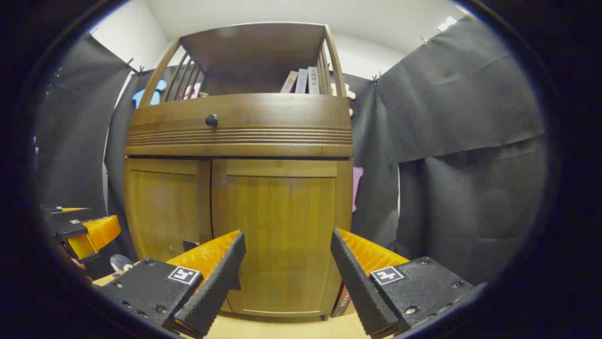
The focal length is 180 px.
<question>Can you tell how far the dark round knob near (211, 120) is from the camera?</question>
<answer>30.9 cm</answer>
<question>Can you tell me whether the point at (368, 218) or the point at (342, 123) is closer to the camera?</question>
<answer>the point at (342, 123)</answer>
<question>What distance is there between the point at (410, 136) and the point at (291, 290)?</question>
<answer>96.8 cm</answer>
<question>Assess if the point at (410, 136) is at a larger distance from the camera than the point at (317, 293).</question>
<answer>yes</answer>
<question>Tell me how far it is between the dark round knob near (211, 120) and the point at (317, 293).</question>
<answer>50.7 cm</answer>
